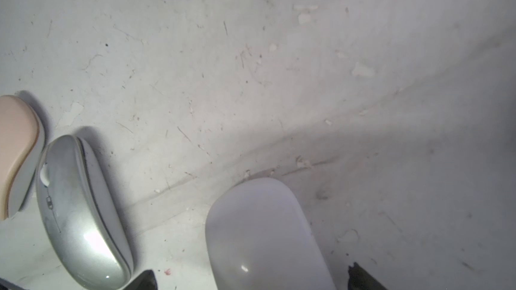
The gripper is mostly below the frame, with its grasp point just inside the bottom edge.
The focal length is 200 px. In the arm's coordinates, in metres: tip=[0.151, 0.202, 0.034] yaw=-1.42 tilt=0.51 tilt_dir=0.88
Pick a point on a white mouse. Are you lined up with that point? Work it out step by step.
White mouse: at (265, 244)
Where the gripper would land: (251, 281)
Gap right in the picture ≈ 0.007 m
Gap up in the picture ≈ 0.018 m
Picture right, in the arm's axes = (cos(yaw), sin(yaw)) = (cos(-1.42), sin(-1.42)) = (0.150, -0.989)
Picture up, in the arm's axes = (-sin(yaw), cos(yaw)) = (0.989, 0.150)
Move = gap right × picture right + gap up × picture up = 0.007 × (0.150, -0.989) + 0.018 × (0.989, 0.150) = (0.019, -0.004) m
Target = tip + move = (0.151, 0.202) + (0.019, -0.004) = (0.170, 0.198) m
Length of the move = √(0.019² + (-0.004)²) = 0.019 m
Lined up (within 0.02 m)? 0.019 < 0.02, so yes
